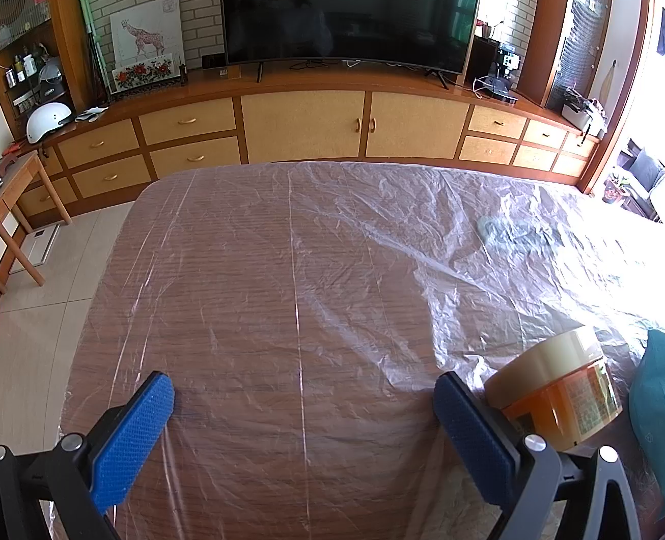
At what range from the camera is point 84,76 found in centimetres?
99.3

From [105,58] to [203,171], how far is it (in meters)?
1.760

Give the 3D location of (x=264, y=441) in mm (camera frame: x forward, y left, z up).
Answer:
(94, 23, -59)

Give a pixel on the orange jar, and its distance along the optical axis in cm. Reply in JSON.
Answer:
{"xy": [555, 393], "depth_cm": 7.5}

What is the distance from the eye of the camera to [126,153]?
1.149m

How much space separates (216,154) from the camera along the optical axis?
1.313m

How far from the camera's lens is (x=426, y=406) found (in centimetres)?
10.7

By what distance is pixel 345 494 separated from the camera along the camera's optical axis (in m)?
0.085

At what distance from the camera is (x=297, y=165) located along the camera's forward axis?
200 mm

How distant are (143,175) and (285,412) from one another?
5.078 ft

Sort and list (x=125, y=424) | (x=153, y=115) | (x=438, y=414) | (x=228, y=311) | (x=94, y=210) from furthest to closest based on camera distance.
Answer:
(x=94, y=210), (x=153, y=115), (x=228, y=311), (x=438, y=414), (x=125, y=424)

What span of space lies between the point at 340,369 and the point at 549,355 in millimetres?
76

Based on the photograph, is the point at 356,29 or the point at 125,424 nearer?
the point at 125,424

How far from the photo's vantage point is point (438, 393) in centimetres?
10.4

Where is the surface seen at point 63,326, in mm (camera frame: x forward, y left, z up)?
(850, 1021, -197)

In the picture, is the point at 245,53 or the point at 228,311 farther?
the point at 245,53

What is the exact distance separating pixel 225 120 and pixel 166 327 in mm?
1332

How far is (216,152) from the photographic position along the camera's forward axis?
1304 mm
